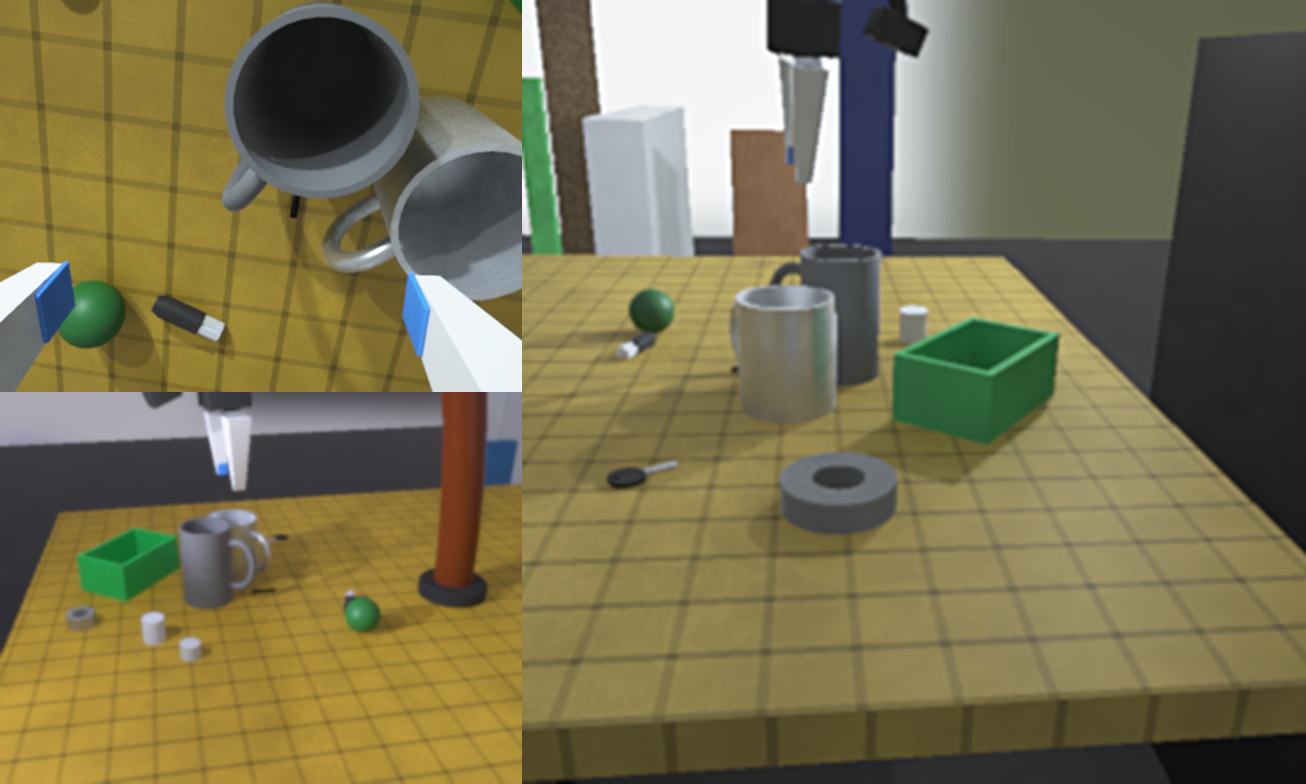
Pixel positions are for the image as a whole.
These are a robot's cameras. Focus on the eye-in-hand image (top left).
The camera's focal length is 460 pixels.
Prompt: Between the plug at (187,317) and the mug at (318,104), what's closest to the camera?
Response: the mug

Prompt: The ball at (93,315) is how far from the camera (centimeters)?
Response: ~29.0 cm

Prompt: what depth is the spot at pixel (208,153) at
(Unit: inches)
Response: ~10.9 in

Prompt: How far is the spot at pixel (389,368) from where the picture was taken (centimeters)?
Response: ~32.9 cm

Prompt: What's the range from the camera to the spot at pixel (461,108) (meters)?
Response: ~0.224 m

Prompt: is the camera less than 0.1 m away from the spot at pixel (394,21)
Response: no

